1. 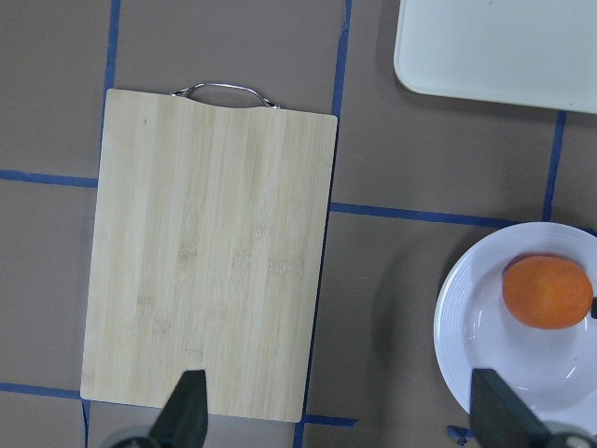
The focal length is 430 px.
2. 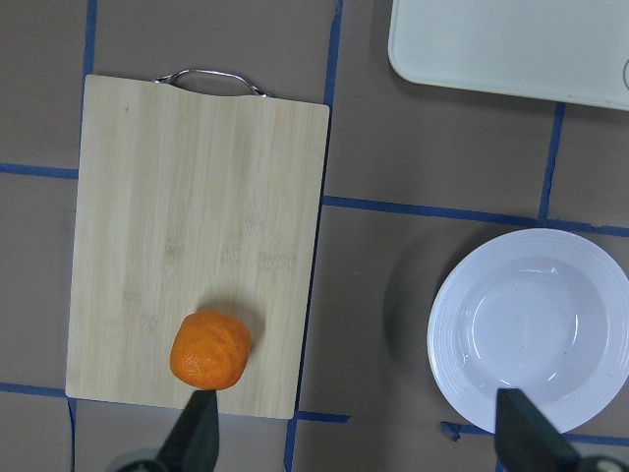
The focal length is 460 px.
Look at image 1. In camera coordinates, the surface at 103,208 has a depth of 18.0 inches.
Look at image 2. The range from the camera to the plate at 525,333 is 19.7 inches.
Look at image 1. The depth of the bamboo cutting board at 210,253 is 18.1 inches.
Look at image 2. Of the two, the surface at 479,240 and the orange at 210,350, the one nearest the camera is the orange at 210,350.
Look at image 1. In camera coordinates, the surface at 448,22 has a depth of 17.8 inches.
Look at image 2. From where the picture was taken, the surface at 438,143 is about 18.7 inches away.
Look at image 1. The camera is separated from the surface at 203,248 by 18.1 inches.
